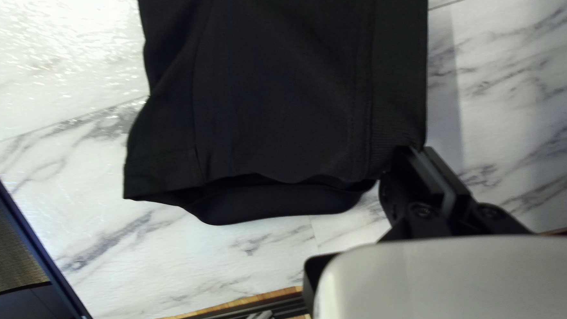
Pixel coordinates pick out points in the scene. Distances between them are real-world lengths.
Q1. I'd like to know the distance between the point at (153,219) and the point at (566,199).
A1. About 462 mm.

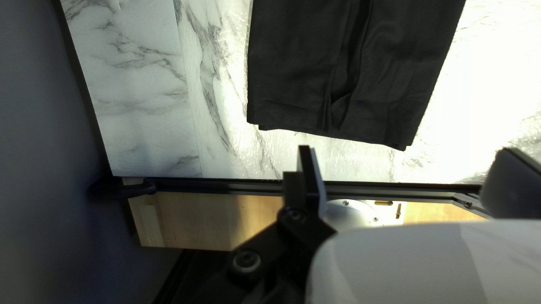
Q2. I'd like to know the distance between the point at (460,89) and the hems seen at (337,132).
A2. About 162 mm.

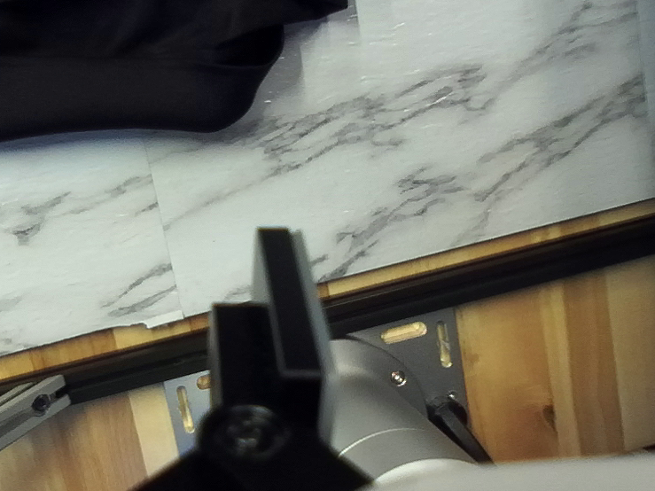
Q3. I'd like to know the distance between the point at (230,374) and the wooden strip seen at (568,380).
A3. About 553 mm.

